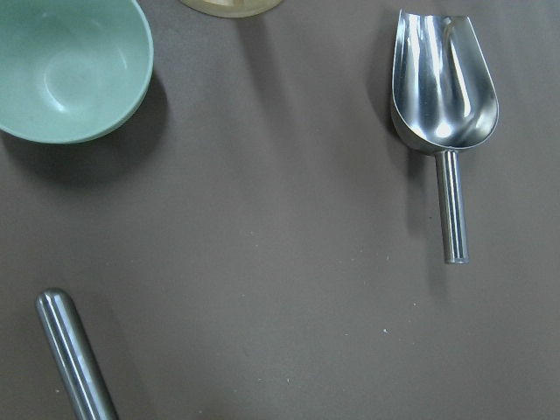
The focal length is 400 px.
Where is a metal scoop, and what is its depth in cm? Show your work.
Pixel: (444, 104)
Opposite edges: (399, 136), (484, 139)
Apparent size = √((484 - 399)² + (139 - 136)²) = 85 px
Actual size ≈ 7.2 cm
Distance from the camera = focal length × actual size / apparent size = 400 × 7.2 / 85 = 33.9 cm
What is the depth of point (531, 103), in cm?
40.3
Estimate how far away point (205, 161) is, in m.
0.351
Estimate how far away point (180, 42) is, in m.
0.355
